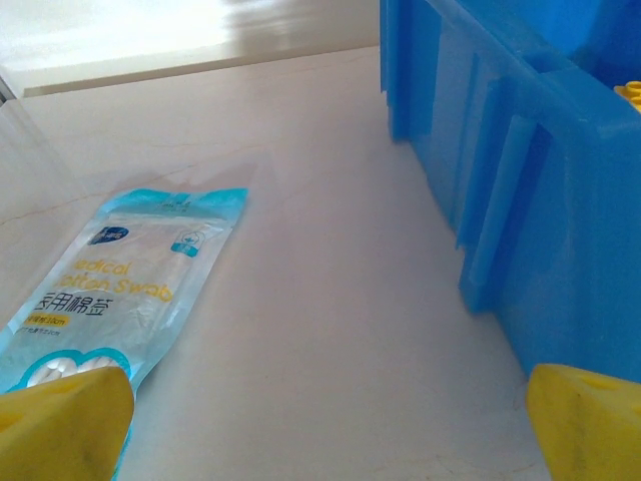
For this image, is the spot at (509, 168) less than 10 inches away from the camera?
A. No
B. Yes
B
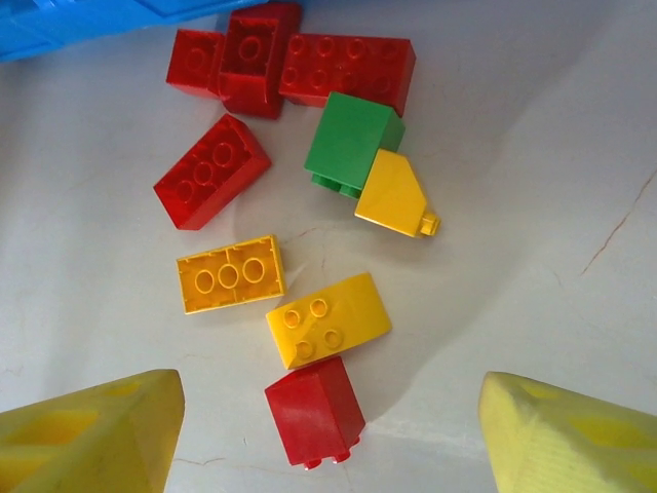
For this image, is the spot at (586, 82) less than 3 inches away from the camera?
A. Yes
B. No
B
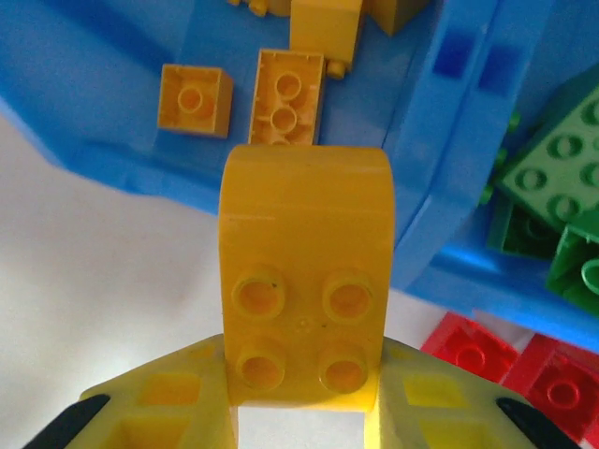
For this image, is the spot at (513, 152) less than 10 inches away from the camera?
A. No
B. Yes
B
